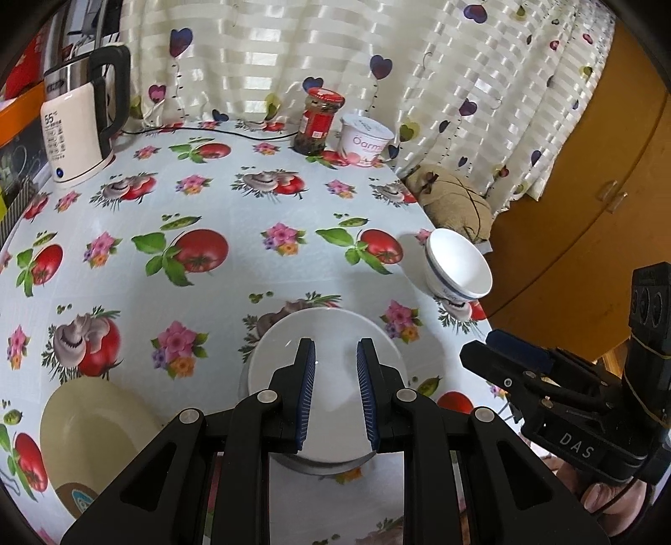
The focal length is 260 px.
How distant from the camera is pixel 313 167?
44.7 centimetres

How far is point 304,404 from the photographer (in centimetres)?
8.2

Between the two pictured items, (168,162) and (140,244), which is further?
(168,162)

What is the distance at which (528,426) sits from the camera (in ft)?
0.26

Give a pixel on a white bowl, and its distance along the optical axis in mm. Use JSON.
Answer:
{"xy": [331, 336], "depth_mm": 182}

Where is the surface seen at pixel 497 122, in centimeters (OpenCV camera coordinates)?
(55.3, -53.8, 61.5)

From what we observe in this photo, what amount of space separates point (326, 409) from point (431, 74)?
73.5cm

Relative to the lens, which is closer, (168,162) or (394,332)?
(394,332)

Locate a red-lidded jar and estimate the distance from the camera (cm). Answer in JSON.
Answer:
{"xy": [321, 122], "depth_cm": 41.2}

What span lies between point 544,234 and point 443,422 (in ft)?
3.31

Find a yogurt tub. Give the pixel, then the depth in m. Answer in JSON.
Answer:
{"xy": [365, 141], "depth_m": 0.450}

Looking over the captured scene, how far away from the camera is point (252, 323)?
243mm

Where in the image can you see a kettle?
[80,126]

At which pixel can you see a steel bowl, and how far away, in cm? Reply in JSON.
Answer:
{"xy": [310, 465], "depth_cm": 14.0}

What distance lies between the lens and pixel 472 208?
0.64 m

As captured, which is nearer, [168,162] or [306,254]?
[306,254]

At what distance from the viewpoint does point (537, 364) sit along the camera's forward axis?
0.14 metres

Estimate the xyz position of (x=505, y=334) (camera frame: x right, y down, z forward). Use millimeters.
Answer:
(131, 40, 161)

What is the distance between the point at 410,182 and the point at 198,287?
2.204ft

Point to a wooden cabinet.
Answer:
(587,189)

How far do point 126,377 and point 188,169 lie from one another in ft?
1.08

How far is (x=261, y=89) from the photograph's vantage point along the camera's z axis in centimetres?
43.0

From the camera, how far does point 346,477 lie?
0.18 meters
